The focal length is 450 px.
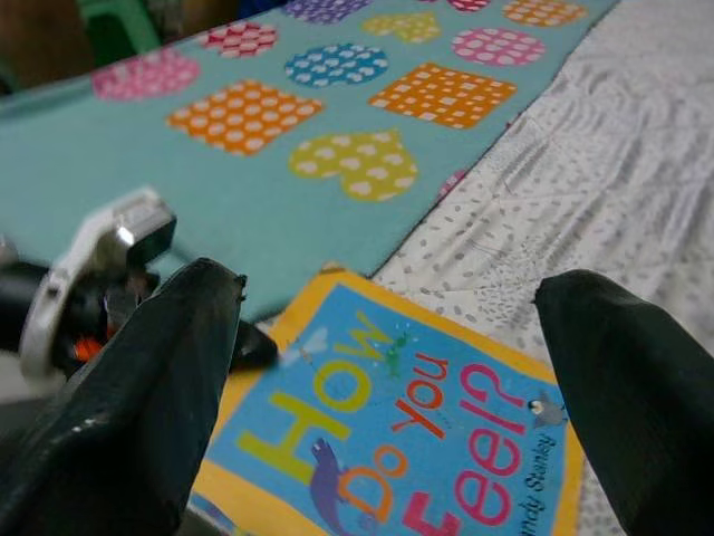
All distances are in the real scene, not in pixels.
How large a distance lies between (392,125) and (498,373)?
0.304 m

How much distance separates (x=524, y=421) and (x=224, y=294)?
221 mm

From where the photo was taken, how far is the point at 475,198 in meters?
0.401

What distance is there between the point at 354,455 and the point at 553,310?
0.178 metres

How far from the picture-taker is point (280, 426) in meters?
0.252

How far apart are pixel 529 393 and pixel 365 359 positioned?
0.099m

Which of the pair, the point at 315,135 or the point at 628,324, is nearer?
the point at 628,324

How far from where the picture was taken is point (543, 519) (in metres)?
0.221

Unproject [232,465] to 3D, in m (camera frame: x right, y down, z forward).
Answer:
(-0.065, 0.104, 0.238)

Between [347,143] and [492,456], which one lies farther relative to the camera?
[347,143]

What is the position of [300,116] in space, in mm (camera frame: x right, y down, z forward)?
(-63, -163, 503)

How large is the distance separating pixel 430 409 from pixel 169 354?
0.722 ft

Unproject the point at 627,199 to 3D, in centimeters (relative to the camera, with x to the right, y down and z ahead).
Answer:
(23.3, -5.7, 39.4)

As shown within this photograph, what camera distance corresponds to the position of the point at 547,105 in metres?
0.522

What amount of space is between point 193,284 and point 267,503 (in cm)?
18.4

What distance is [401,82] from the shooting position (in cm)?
56.4

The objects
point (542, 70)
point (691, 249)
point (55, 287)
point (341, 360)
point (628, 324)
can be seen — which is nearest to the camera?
point (628, 324)

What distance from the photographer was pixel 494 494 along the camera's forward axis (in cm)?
22.8

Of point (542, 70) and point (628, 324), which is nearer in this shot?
point (628, 324)

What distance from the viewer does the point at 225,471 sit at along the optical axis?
0.235m

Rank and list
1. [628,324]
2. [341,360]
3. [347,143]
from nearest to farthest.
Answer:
1. [628,324]
2. [341,360]
3. [347,143]

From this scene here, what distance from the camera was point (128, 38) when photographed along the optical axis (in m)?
0.989

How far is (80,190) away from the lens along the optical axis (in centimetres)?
40.9
